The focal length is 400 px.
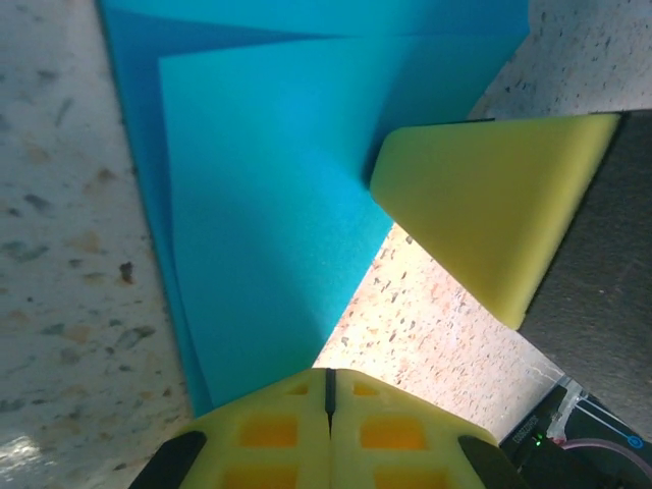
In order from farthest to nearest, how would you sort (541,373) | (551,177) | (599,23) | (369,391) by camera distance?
(541,373) → (599,23) → (369,391) → (551,177)

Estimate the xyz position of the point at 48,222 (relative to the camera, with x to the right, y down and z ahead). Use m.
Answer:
(-0.035, -0.003, 0.049)

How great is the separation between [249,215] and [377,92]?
0.04m

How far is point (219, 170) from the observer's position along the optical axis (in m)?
0.06

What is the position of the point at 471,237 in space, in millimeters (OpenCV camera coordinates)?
(24, -1, 66)

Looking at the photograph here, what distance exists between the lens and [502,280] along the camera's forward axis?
0.06m

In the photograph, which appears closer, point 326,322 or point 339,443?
point 339,443

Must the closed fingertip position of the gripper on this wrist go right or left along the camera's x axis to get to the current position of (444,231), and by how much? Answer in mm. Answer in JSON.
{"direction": "right", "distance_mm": 20}

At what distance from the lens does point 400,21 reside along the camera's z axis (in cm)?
7.3

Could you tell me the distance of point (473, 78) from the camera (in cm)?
9.5

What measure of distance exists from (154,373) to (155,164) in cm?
3.7

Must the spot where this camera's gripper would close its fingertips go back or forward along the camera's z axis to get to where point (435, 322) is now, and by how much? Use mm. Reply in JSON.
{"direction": "forward", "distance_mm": 48}

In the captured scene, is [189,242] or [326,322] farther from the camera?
[326,322]

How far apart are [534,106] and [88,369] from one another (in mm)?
136

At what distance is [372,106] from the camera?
3.05 inches

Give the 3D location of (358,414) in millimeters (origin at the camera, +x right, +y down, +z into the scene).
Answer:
(6, 30, 69)

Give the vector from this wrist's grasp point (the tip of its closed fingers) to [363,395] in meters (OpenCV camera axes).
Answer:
(0.006, -0.005, -0.017)

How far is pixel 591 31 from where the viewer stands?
0.13 m

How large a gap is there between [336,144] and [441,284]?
7.4cm

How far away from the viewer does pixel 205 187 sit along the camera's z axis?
6.1cm

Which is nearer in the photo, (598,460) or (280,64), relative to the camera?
(280,64)

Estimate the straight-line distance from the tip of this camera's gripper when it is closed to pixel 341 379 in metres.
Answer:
0.01

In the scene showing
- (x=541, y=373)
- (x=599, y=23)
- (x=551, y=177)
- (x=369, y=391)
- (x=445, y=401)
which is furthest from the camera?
(x=541, y=373)

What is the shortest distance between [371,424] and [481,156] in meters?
0.05

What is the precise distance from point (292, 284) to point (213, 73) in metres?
0.04

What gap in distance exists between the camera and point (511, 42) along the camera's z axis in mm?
99

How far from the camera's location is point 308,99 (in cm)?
6.7
